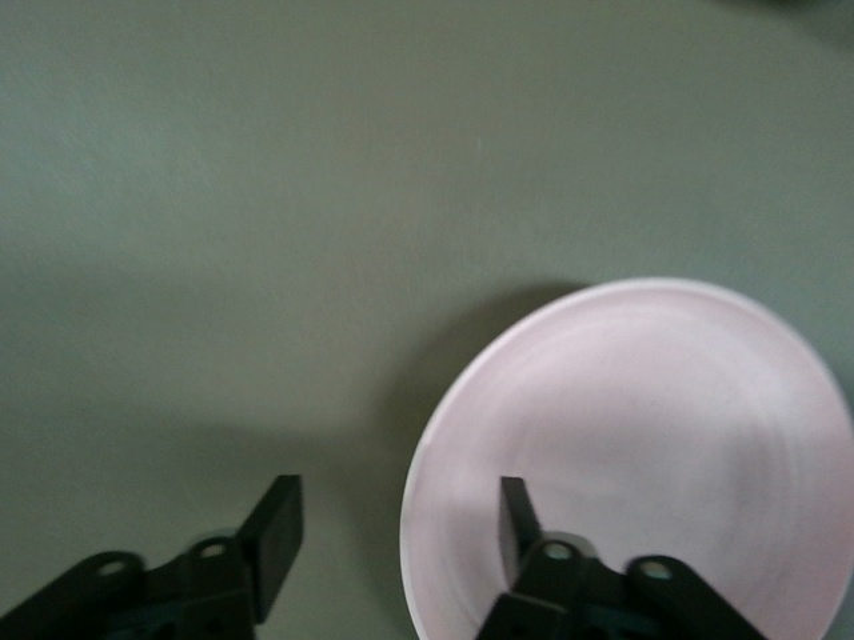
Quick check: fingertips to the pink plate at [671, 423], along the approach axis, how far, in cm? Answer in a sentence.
To be level with the pink plate at [671, 423], the gripper must still advance 6.8 centimeters.

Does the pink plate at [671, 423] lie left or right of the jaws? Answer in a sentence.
To bring the tool in line with the pink plate at [671, 423], nudge it right.

